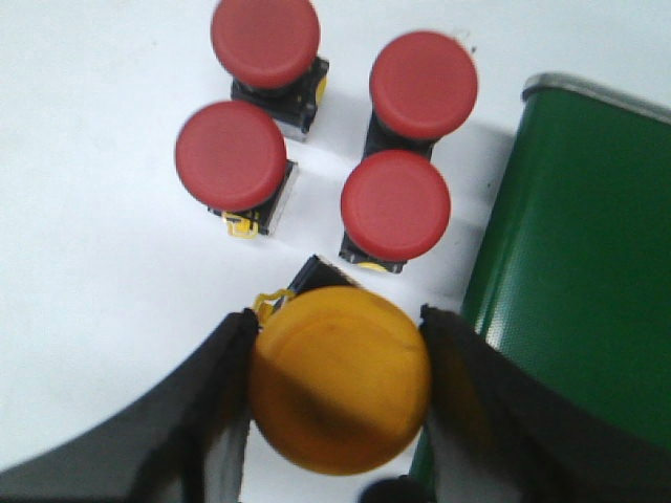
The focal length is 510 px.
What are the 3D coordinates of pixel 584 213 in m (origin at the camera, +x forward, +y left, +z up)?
(0.185, -0.088, 0.005)

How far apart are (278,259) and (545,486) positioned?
0.638ft

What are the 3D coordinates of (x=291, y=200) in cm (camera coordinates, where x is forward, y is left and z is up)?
(25.4, 2.2, 1.4)

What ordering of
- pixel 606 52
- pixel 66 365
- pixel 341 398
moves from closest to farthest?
pixel 341 398, pixel 66 365, pixel 606 52

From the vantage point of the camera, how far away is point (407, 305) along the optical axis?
25.0 cm

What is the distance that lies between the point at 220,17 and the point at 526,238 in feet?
0.439

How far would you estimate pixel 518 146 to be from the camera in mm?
194

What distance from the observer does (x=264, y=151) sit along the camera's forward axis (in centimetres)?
17.8

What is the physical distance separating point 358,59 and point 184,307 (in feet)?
0.493

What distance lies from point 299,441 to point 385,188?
0.312 feet

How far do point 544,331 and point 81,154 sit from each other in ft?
0.729

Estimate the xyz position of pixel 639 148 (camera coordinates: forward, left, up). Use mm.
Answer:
(187, -109, 29)

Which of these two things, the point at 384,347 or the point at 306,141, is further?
the point at 306,141

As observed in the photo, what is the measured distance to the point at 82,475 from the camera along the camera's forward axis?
0.059 metres

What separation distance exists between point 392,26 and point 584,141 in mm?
122

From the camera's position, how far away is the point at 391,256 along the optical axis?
0.178m

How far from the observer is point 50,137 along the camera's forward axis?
0.831 feet

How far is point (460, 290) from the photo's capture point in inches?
9.88

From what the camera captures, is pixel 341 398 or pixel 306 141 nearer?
pixel 341 398

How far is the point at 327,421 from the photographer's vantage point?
107mm

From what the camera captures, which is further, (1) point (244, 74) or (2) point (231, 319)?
(1) point (244, 74)

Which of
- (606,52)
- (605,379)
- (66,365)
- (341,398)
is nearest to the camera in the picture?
(341,398)

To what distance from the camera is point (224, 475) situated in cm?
9.6
